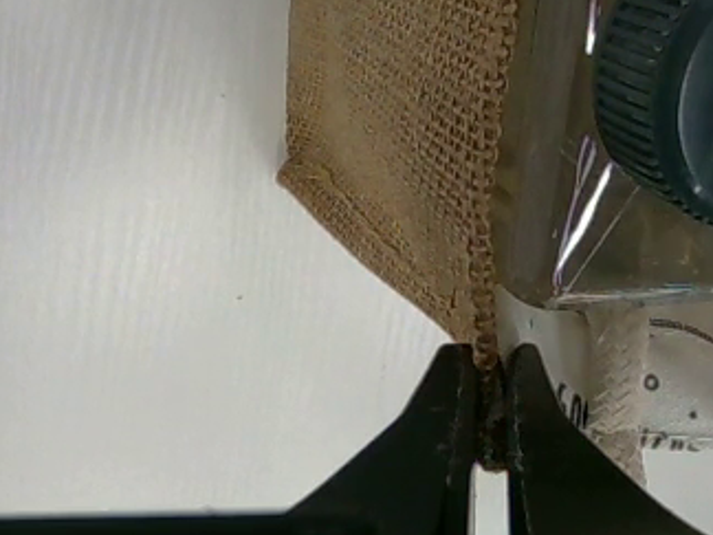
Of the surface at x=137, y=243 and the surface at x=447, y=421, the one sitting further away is the surface at x=137, y=243.
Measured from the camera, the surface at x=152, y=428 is 296 millimetres away.
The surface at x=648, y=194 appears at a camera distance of 109 millimetres.
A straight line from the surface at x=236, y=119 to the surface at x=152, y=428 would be 107 millimetres long.
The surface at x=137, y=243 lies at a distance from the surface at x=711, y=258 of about 191 millimetres.
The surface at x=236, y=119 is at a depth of 261 millimetres.
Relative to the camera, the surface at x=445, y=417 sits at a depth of 108 millimetres.
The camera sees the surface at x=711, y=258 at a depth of 120 millimetres.
